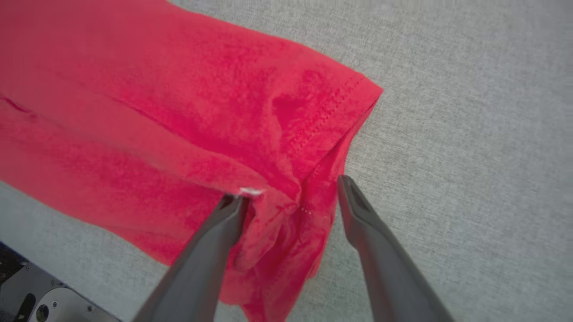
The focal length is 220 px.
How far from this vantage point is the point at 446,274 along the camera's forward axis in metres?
0.11

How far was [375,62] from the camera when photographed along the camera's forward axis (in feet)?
0.43

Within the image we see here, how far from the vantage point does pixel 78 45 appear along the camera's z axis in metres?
0.14

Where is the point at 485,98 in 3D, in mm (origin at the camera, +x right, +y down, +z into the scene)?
(118, -36, 125)

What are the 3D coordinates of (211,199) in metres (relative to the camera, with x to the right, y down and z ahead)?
(-0.039, 0.021, 0.115)

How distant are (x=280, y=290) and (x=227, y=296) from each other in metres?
0.03

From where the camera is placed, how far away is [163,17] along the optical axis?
13.1 cm

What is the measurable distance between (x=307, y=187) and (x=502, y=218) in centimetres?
10.9

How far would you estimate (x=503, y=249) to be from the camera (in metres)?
0.11

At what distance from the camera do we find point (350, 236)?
83mm

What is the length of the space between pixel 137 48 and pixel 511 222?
0.24m

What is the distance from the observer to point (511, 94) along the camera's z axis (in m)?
0.12

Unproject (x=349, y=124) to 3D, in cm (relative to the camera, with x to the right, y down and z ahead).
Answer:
(3.4, -1.9, 11.6)

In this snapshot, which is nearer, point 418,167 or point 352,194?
point 352,194

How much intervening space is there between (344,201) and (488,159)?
0.10 meters

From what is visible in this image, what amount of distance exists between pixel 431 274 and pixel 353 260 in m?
0.04

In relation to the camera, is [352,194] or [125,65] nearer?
[352,194]

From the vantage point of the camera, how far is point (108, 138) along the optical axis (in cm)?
12.1

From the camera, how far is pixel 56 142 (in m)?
0.13

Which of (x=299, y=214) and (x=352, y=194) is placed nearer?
(x=352, y=194)
